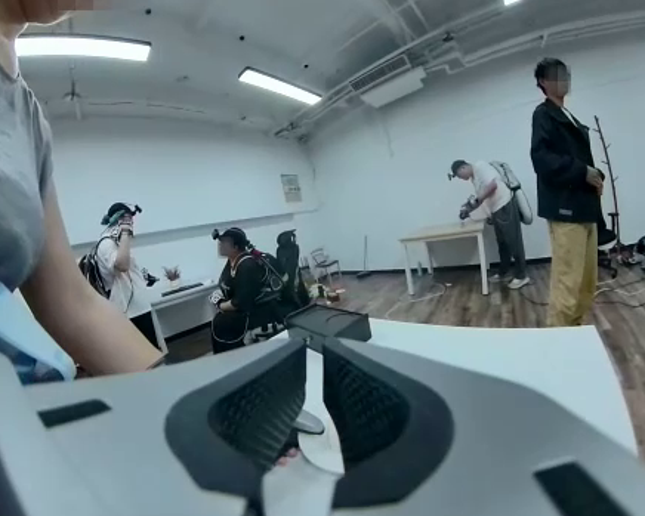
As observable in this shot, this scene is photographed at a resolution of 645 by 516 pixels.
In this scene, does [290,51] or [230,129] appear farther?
[230,129]

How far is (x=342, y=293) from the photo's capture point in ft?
11.470

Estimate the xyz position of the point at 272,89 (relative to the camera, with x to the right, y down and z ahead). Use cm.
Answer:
(-54.8, -190.3, 207.3)

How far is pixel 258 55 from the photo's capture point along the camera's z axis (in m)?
2.012

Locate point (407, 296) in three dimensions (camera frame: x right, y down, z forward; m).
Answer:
(1.079, 0.500, 2.788)

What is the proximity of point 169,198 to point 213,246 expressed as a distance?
0.917 meters

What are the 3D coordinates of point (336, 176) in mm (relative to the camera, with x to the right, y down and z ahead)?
(289, -1591, 4198)

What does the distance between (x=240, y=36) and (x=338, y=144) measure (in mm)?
2619

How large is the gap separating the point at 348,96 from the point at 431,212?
220.8 cm

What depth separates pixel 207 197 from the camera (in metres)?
2.941

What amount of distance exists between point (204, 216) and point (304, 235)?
1968 mm

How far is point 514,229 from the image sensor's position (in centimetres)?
200.1

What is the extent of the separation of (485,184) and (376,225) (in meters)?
2.061

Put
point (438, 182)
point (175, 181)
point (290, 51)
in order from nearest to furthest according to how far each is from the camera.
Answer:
point (290, 51), point (175, 181), point (438, 182)

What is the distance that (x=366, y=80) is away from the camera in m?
2.461

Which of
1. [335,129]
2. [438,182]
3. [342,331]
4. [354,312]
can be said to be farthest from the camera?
[335,129]

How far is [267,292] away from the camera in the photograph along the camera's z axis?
1.823 metres

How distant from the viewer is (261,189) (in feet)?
11.897

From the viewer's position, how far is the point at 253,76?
1767mm

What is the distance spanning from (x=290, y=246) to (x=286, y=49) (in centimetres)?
244.8

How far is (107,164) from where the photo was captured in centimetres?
190.3

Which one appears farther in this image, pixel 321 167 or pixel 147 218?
pixel 321 167

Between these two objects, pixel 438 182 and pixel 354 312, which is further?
pixel 438 182
